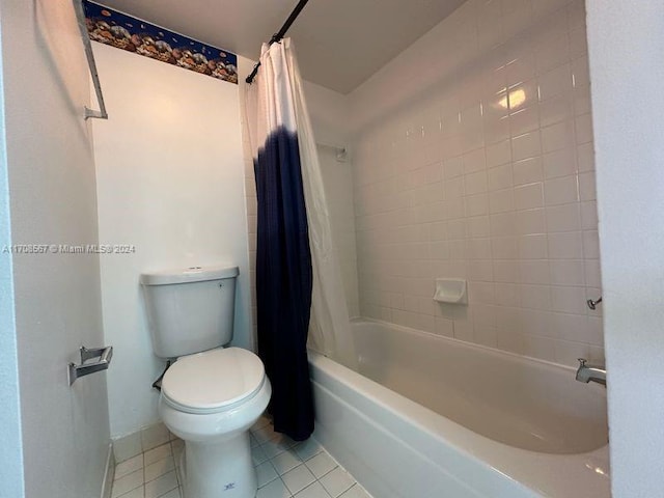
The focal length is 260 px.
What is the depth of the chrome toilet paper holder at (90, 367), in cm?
67.1
